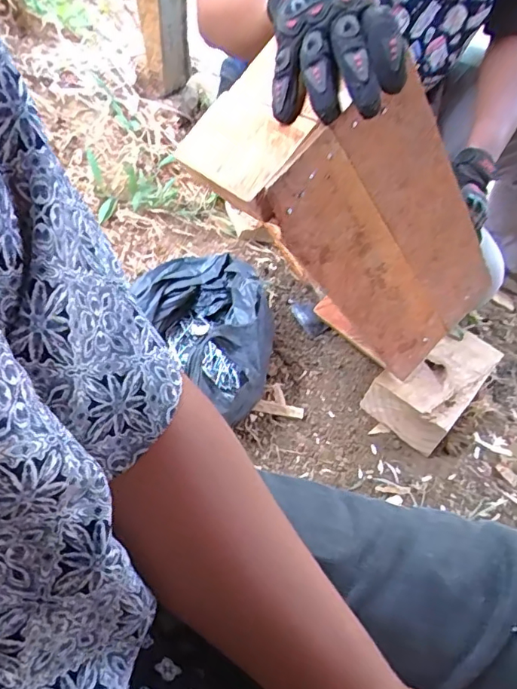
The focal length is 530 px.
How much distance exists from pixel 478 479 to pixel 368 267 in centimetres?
38.0

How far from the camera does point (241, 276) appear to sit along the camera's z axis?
0.737 meters

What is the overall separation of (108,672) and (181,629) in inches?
2.17

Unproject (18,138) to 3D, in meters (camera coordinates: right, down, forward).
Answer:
(-0.083, -0.071, 0.182)

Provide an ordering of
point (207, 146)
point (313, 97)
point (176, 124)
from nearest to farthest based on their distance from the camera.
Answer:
point (313, 97) → point (207, 146) → point (176, 124)

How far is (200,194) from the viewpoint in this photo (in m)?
1.029

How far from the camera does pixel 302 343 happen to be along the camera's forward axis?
2.803ft

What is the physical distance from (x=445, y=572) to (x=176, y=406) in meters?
0.222

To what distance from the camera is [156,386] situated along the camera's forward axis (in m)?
0.233

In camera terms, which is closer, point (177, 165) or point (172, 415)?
point (172, 415)

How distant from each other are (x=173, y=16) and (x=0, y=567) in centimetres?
121.0

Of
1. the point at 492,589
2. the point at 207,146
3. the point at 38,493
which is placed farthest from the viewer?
the point at 207,146

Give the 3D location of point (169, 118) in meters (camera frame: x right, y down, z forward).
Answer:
(-0.185, -0.472, 1.109)

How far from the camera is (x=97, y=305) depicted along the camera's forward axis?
21.7cm

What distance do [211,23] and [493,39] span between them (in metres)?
0.878

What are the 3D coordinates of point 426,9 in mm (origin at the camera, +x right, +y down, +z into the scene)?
(387, -773, 1222)

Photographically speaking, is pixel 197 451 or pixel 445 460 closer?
pixel 197 451

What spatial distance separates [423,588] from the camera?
13.08 inches

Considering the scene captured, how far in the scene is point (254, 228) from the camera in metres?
0.994

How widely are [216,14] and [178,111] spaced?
385 mm

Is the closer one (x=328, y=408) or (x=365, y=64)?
(x=365, y=64)

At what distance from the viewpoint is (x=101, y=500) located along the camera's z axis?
0.200 meters

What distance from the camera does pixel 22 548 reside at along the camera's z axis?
18.7cm
